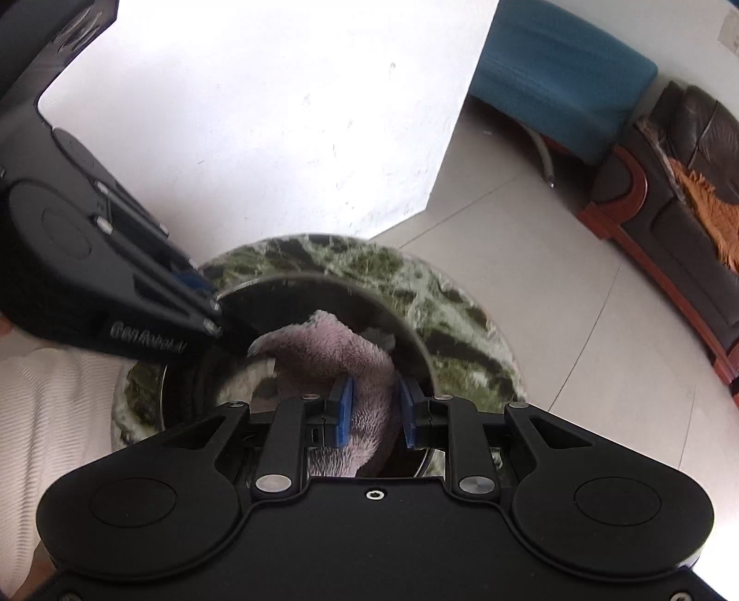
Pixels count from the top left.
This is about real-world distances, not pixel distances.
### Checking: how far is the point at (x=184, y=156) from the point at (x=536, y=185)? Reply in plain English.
My estimate is 144.9 centimeters.

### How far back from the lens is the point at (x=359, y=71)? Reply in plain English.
The camera is 49.4 centimeters from the point at (x=359, y=71).

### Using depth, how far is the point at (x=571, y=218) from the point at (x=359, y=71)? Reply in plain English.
About 119.3 centimeters apart.

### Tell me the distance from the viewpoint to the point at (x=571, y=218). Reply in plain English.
I'd estimate 129.9 centimeters.

